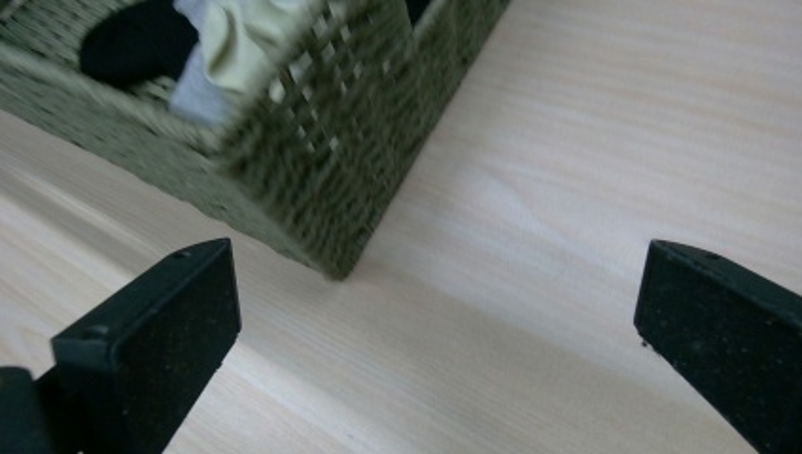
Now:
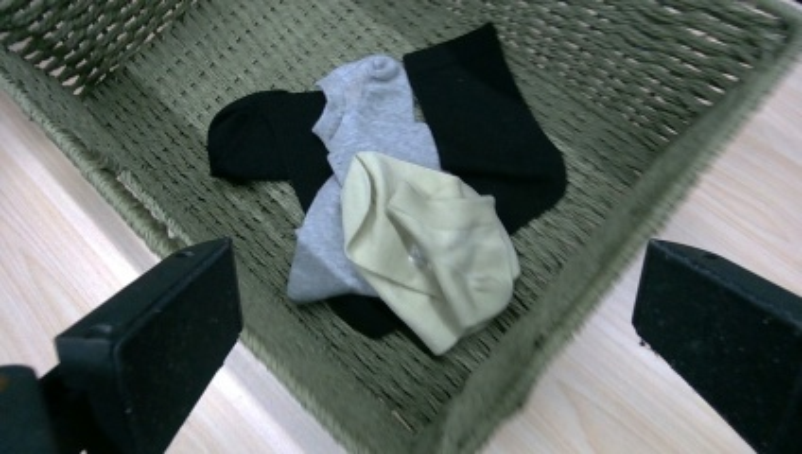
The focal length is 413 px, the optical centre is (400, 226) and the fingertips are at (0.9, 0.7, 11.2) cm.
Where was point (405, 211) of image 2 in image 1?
[260, 18]
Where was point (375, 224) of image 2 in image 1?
[238, 49]
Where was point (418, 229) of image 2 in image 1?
[278, 30]
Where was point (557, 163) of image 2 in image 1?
out of view
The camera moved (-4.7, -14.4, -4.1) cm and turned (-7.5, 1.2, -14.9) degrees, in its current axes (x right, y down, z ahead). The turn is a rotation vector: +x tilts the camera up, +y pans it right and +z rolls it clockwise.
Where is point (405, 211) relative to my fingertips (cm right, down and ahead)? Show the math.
Same point in image 1: (260, 18)
Lens distortion: small
Corrected for the turn = (260, 18) rotated by (7.5, -1.2, 14.9) degrees = (309, -90)
Disparity in y = -90 - 211 = -301 px
Pixels from centre = -90 - 226 = -316 px
Depth = (focal length · move down - pixels from centre · move ahead) / disparity = (413 · (-14.4) - (-316) · (-4.1)) / (-301) = (-5947.2 - 1295.6) / (-301) = -7242.8 / (-301) = 24.1 cm
Right of the camera = (x - centre x) · depth / focal length = (405 - 400) · 24.1 / 413 = 0.3 cm
Down from the camera = (y - centre y) · depth / focal length = (211 - 226) · 24.1 / 413 = -0.9 cm
Offset = (right, down, depth) - fingertips = (0.3, -0.9, 24.1) - (0.9, 0.7, 11.2) = (-0.6, -1.6, 12.9) cm
Would the fingertips close on that exact spot? no
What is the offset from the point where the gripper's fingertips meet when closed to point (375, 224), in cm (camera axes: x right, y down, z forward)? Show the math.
Same point in image 1: (238, 49)
Lens distortion: small
Corrected for the turn = (238, 49) rotated by (7.5, -1.2, 14.9) degrees = (278, -62)
Disparity in y = -62 - 224 = -286 px
Pixels from centre = -62 - 226 = -288 px
Depth = (focal length · move down - pixels from centre · move ahead) / disparity = (413 · (-14.4) - (-288) · (-4.1)) / (-286) = (-5947.2 - 1180.8) / (-286) = -7128 / (-286) = 24.9 cm
Right of the camera = (x - centre x) · depth / focal length = (375 - 400) · 24.9 / 413 = -1.5 cm
Down from the camera = (y - centre y) · depth / focal length = (224 - 226) · 24.9 / 413 = -0.1 cm
Offset = (right, down, depth) - fingertips = (-1.5, -0.1, 24.9) - (0.9, 0.7, 11.2) = (-2.4, -0.8, 13.7) cm
Would the fingertips close on that exact spot? no
